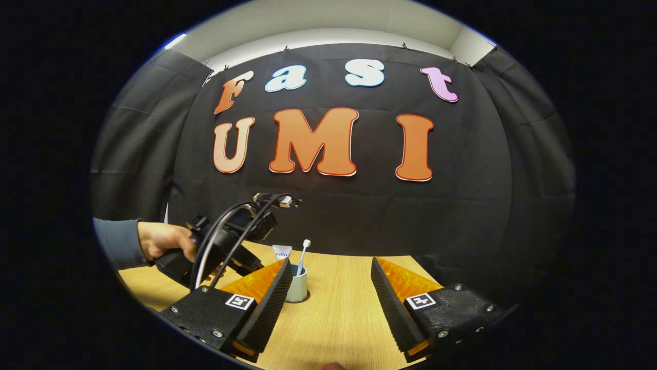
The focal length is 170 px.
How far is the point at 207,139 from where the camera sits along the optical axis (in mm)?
744

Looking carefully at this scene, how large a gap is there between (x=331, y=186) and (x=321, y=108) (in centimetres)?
40.0

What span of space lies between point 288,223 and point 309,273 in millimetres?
294

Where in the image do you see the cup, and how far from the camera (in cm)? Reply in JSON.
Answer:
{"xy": [297, 288], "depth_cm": 33.0}

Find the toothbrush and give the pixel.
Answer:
(307,243)

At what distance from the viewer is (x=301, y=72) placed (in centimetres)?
64.8

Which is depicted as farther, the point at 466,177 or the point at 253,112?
the point at 253,112

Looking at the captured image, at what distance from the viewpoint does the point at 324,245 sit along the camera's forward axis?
0.692 meters

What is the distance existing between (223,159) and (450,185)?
44.88 inches

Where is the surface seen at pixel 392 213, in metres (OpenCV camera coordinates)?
(0.256, 0.109, 0.633)

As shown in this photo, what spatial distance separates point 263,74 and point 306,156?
70.0 cm

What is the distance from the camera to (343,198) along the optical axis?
2.172 feet

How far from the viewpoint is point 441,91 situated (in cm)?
52.2

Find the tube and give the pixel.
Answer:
(281, 252)

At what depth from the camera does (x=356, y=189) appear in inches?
25.58

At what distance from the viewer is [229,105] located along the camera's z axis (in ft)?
2.342

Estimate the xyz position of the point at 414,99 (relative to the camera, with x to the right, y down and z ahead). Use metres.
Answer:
(0.388, -0.469, 0.563)

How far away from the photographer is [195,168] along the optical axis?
76.4 centimetres
